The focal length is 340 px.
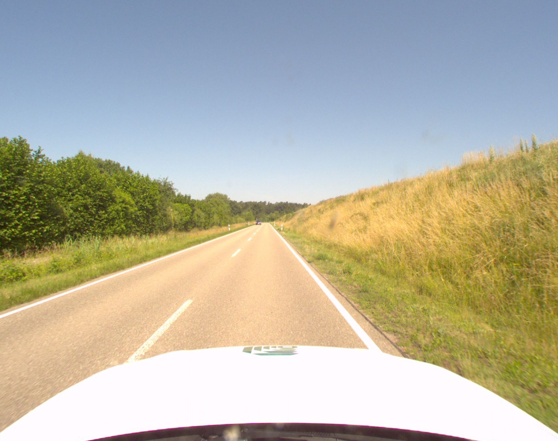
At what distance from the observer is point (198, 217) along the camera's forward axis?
202 ft

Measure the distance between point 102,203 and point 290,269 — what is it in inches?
788

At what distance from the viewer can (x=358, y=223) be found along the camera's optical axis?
1888cm

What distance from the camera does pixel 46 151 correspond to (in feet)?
59.1

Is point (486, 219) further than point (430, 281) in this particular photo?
Yes

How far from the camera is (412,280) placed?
8.29m

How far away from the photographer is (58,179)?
18.5m

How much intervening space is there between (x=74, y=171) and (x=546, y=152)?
2630cm

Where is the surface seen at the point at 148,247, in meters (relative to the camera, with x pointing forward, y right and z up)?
(18.95, -7.53, -1.51)

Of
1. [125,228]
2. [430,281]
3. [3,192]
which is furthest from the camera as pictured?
[125,228]

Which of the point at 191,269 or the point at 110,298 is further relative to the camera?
the point at 191,269

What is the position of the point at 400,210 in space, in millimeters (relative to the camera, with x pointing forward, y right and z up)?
(17088, 6017, 518)

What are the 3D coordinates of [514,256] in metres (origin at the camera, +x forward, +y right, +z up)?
(6.95, 4.69, -0.72)

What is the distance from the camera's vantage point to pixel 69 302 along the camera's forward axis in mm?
6219

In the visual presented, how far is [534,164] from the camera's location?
11.2 metres

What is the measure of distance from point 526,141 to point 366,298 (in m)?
11.9

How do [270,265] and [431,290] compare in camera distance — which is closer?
[431,290]

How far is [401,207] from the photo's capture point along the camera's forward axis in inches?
631

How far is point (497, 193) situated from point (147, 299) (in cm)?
1099

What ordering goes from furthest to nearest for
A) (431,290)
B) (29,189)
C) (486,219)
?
(29,189)
(486,219)
(431,290)

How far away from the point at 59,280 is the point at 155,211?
30005 millimetres

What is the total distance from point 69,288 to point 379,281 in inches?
291

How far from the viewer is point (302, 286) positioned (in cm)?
768
